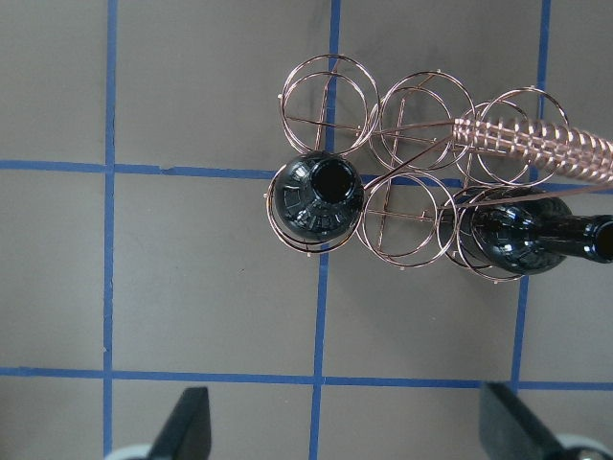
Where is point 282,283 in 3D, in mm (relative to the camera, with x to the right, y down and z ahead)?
(-35, 65, 511)

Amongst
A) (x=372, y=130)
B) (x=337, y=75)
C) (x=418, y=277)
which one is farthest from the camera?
(x=418, y=277)

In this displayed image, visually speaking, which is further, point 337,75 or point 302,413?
point 302,413

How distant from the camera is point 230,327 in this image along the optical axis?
0.514 meters

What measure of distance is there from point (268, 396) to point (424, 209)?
285mm

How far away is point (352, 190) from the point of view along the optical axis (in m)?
0.248

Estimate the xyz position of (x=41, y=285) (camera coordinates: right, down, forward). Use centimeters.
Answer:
(-30.7, 6.6, 50.1)

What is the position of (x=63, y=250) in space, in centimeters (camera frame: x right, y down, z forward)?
(-28.0, 2.6, 49.8)

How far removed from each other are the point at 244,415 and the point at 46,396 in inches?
9.12

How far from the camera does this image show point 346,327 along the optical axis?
518 mm

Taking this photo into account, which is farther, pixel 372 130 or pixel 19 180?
pixel 19 180

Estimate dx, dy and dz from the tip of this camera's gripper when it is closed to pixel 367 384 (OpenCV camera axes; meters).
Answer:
(0.055, 0.127, 0.366)

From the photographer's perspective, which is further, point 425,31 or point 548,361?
point 548,361

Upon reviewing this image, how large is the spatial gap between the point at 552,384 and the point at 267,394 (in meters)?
0.344

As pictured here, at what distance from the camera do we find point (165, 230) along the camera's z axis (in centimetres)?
50.0

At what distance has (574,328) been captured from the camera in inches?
20.82

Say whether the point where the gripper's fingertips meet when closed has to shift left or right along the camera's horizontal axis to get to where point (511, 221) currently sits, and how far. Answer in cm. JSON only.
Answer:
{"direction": "right", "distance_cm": 14.5}

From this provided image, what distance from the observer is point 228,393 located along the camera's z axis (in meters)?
0.521

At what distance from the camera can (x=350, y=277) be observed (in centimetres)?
51.3

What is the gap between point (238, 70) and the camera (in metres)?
0.487

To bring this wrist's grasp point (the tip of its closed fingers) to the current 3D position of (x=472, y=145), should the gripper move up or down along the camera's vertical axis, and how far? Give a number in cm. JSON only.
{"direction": "up", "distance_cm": 9.6}

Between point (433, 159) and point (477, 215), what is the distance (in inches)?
5.53

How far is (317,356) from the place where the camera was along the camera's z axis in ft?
1.708

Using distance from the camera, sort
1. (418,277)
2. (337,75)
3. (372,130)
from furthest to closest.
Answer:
1. (418,277)
2. (337,75)
3. (372,130)

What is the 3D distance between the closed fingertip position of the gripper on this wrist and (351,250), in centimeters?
35.4

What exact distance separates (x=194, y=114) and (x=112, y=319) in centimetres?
25.2

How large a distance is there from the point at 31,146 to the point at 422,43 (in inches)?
17.64
